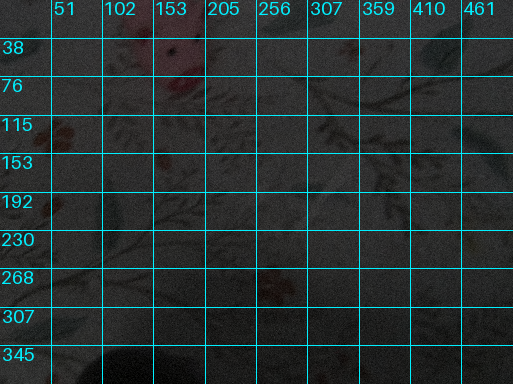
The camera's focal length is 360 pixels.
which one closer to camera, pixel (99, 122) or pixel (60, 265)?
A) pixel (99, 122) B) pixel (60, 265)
B
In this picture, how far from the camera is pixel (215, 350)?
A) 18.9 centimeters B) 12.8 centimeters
B
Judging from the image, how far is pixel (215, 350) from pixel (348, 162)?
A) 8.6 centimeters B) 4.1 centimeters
A
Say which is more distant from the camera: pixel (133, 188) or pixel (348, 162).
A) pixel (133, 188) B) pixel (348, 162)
B
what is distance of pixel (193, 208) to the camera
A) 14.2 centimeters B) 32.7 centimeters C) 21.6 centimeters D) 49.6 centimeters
A
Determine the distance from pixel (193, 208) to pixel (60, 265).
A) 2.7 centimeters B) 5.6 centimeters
B
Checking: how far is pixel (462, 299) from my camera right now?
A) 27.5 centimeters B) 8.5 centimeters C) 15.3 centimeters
C
